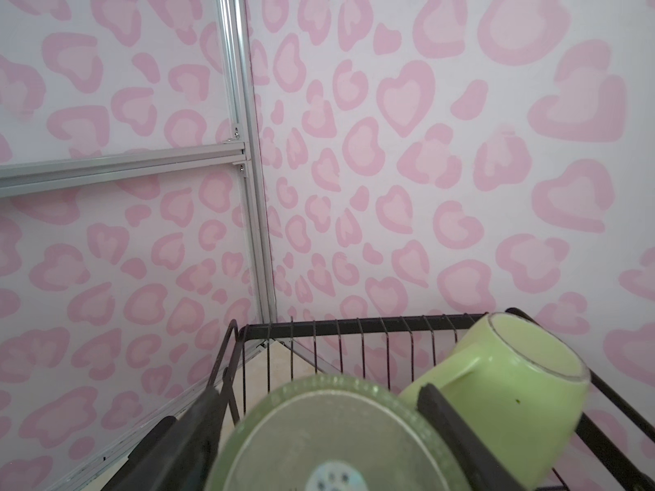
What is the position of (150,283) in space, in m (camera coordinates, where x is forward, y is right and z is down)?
(0.460, -0.307, 0.061)

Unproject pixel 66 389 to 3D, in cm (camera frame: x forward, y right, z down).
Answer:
(40.0, -39.9, 20.6)

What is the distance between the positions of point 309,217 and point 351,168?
0.125 m

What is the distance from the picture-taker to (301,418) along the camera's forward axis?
7.0 cm

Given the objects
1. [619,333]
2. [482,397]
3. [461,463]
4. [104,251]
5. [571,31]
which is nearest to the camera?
[461,463]

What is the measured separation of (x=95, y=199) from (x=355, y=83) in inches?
15.54

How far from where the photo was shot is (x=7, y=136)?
0.299 metres

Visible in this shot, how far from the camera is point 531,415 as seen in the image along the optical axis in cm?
15.9

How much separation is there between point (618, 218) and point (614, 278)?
5.4 cm

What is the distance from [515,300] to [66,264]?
58.6 centimetres

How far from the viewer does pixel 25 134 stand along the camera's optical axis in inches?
12.19

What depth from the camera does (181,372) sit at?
0.543 meters

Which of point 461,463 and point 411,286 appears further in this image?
point 411,286

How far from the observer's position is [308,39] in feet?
1.300

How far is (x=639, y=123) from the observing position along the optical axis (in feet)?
0.773

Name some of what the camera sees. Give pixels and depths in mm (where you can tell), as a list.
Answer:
- green tumbler (333, 442)
- lime mug (521, 383): 161 mm

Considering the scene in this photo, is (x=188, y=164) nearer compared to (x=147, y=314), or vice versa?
(x=188, y=164)

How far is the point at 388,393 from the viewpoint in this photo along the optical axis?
7.4cm
